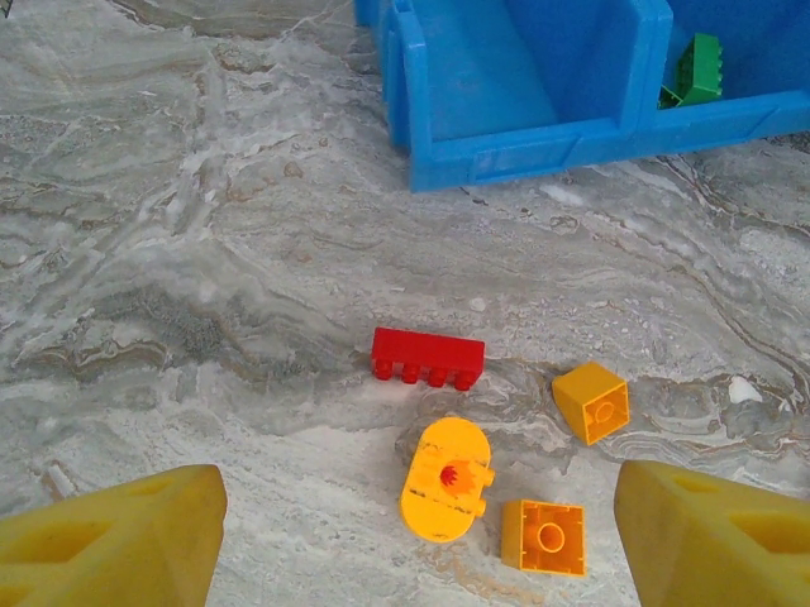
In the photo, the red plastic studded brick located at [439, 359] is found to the right of the gripper.
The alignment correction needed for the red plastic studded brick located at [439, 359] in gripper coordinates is 1 centimetre to the right and 8 centimetres down.
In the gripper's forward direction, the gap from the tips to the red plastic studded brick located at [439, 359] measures 17 centimetres.
